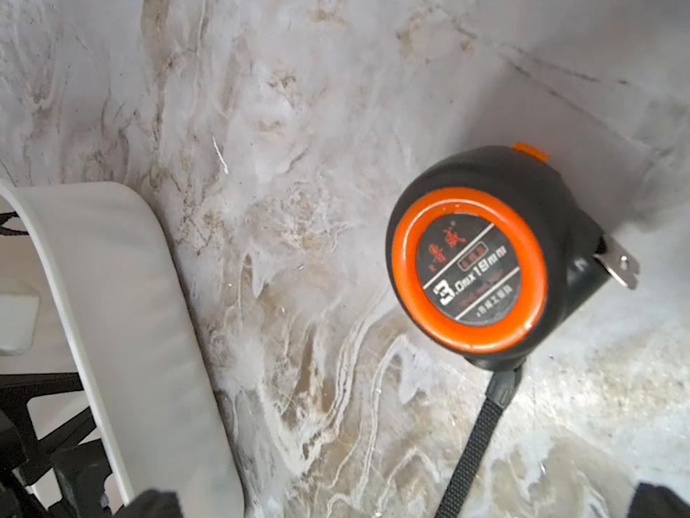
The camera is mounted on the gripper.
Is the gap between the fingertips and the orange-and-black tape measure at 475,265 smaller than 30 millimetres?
No.
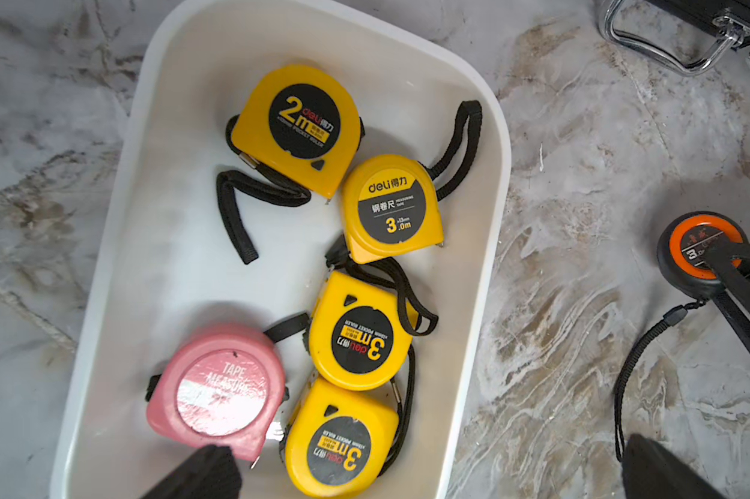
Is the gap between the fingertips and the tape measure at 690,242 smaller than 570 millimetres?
Yes.
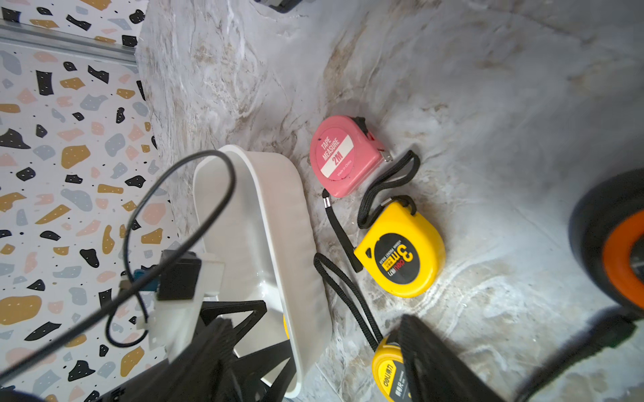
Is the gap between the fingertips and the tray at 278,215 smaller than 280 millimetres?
Yes.
